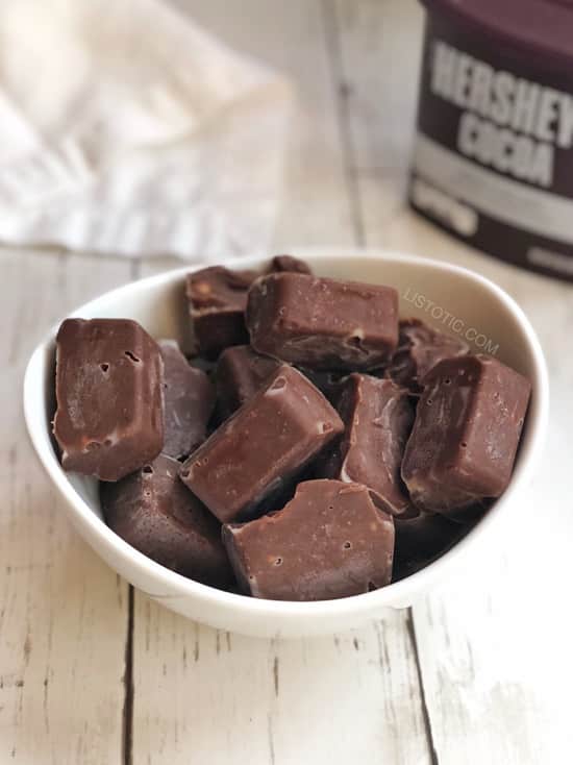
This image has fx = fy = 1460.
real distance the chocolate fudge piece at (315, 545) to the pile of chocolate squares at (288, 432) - 3.0 cm
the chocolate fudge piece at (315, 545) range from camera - 36.0 cm
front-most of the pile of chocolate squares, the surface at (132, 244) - the pile of chocolate squares
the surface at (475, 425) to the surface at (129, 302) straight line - 11.0 cm
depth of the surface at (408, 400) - 39.6 cm
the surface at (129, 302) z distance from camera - 41.7 cm
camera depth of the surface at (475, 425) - 36.8 cm
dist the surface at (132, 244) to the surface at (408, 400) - 17.0 cm
